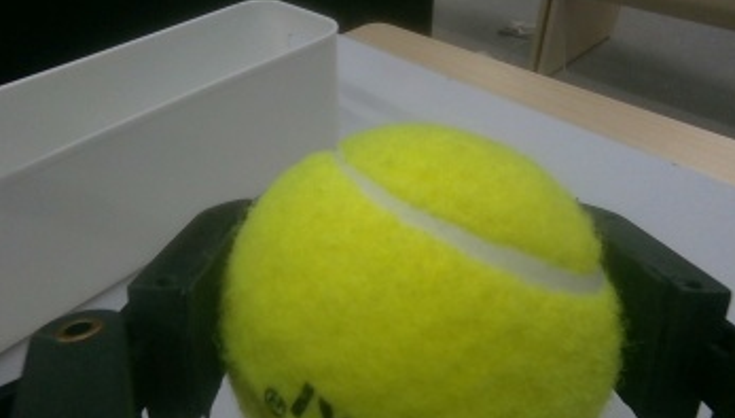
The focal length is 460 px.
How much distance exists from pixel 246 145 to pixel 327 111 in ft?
0.22

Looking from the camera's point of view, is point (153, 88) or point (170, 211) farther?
point (153, 88)

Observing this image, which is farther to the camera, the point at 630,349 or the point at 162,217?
the point at 162,217

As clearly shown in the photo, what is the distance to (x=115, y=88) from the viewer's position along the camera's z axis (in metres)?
0.29

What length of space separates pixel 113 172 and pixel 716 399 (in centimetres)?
24.5

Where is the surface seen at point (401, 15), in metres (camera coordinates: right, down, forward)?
(0.107, -0.608, 1.435)

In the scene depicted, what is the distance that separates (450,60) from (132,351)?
0.50 m

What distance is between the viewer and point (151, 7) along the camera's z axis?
1100 mm

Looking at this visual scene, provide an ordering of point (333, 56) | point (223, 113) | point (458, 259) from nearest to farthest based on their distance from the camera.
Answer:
point (458, 259), point (223, 113), point (333, 56)

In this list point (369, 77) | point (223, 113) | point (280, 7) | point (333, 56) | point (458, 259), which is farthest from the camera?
point (369, 77)

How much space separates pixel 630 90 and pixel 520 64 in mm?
406

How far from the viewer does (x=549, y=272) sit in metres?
0.06

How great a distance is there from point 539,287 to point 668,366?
2.7 centimetres

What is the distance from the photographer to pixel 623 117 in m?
0.42

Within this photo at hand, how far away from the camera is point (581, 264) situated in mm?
67

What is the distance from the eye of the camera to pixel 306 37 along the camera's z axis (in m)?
0.33

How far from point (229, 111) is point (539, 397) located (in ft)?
0.78

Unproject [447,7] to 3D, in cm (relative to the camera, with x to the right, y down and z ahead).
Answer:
(40.4, -101.1, 228.4)

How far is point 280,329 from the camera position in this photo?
0.211 feet

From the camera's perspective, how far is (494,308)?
2.33 inches

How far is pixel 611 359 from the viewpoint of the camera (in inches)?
2.70

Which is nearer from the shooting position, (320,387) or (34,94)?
(320,387)

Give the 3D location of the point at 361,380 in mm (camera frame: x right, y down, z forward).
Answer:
(-1, 22, 60)
